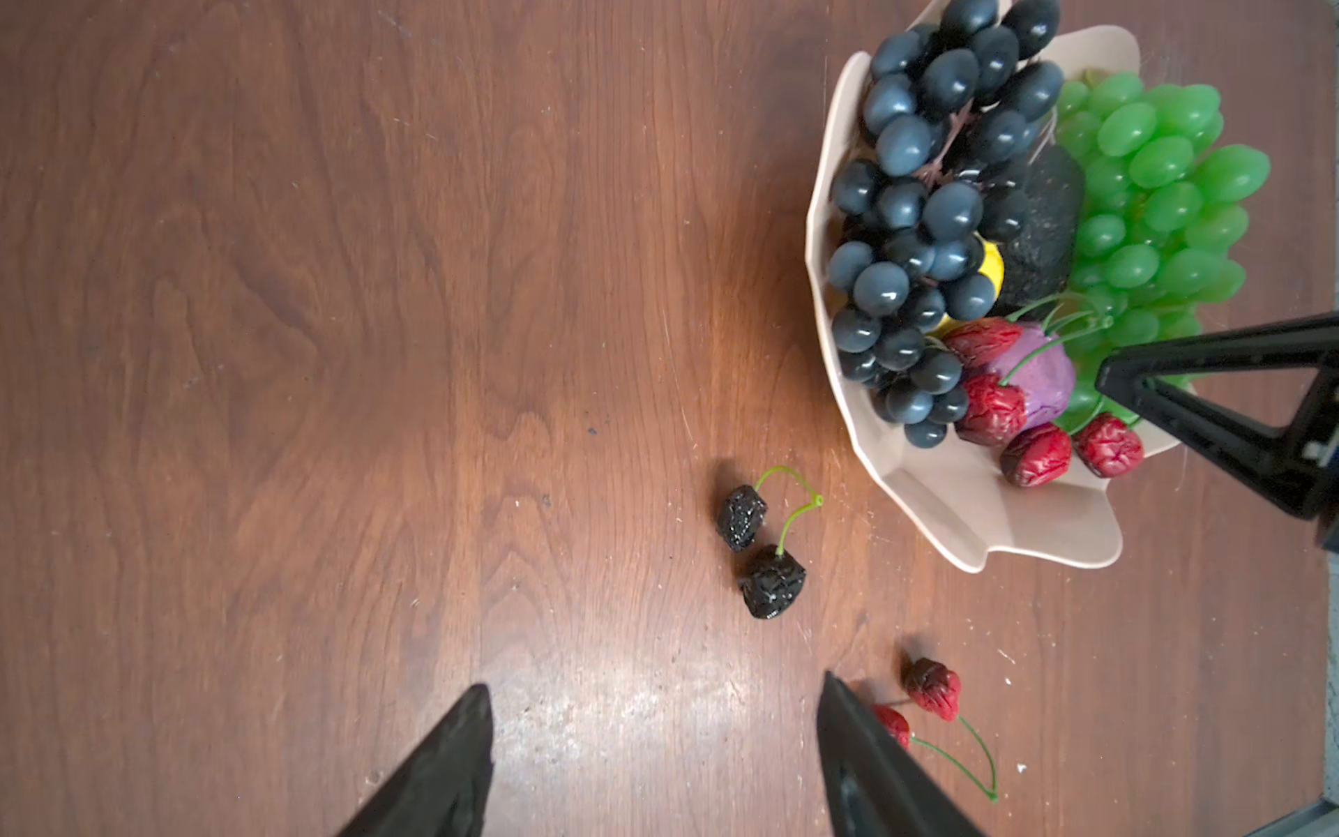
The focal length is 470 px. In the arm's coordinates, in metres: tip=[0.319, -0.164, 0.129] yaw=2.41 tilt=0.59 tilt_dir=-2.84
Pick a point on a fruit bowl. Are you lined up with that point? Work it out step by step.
Fruit bowl: at (973, 515)
Where the gripper would land: (565, 569)
Gap right in the image ≈ 0.188 m
Gap up in the image ≈ 0.018 m
Image right, in the arm's axes = (cos(yaw), sin(yaw)) = (cos(2.41), sin(2.41)) = (-0.744, 0.668)
Image up, in the arm's axes = (-sin(yaw), cos(yaw)) = (-0.668, -0.744)
Move = gap right × image right + gap up × image up = 0.188 × (-0.744, 0.668) + 0.018 × (-0.668, -0.744) = (-0.152, 0.112) m
Goal = tip + move = (0.319, -0.164) + (-0.152, 0.112) = (0.167, -0.052) m
Distance to move = √((-0.152)² + 0.112²) = 0.189 m
Lined up (within 0.02 m)? 0.189 ≥ 0.02, so no
